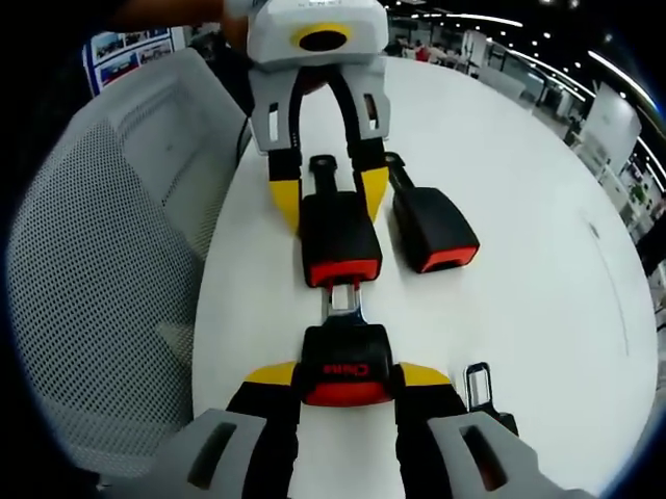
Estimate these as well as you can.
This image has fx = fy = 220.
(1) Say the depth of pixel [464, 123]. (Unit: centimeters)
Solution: 34.3 cm
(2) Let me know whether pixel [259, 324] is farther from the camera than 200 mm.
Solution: no
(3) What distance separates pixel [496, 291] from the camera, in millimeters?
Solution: 156 mm
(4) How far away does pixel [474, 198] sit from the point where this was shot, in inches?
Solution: 8.5 in
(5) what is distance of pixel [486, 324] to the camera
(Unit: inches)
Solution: 5.6 in
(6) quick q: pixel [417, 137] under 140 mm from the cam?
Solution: no
